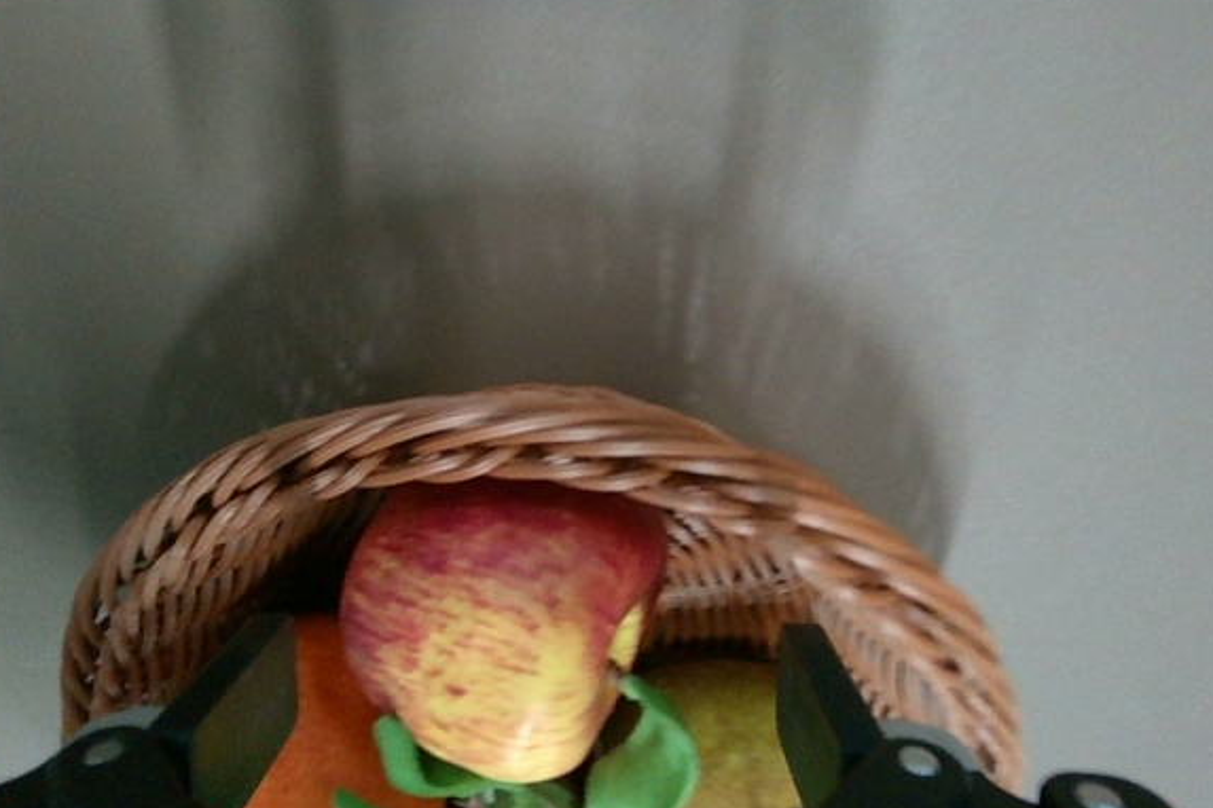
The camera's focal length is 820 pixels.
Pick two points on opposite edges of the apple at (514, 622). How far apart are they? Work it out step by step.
Physical span: about 6.4 cm
Edge pixels: (350, 566), (631, 662)
Span in pixels = sqrt((631 - 350)^2 + (662 - 566)^2) = 297 px
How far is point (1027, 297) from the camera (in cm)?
20.6
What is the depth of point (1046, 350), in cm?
21.3
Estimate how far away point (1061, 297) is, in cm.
20.6
